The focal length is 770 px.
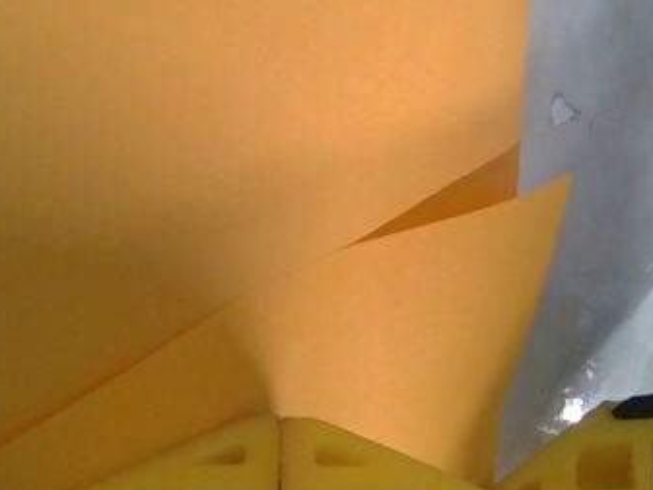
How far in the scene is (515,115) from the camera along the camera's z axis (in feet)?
0.400

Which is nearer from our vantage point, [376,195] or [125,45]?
[125,45]

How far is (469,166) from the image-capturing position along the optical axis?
0.373 ft

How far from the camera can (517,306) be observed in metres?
0.137

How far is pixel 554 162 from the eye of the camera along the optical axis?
138 mm

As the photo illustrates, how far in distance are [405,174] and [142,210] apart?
0.042 m

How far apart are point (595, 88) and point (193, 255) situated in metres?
0.096

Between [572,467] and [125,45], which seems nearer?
[125,45]

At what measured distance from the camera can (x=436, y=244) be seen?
0.111m

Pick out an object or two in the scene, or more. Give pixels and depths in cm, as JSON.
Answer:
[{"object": "paper", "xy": [111, 35], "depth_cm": 6.3}]

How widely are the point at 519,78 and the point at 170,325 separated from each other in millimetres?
70

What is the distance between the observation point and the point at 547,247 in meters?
0.141

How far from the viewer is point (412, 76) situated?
0.319 feet

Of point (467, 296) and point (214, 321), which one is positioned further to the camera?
point (467, 296)

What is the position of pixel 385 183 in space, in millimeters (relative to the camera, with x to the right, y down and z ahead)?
(8, -8, 99)

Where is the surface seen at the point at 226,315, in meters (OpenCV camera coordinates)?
(-0.011, 0.008, 0.083)

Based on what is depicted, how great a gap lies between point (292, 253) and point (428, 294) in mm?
31

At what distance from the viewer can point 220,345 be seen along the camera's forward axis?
0.084 metres
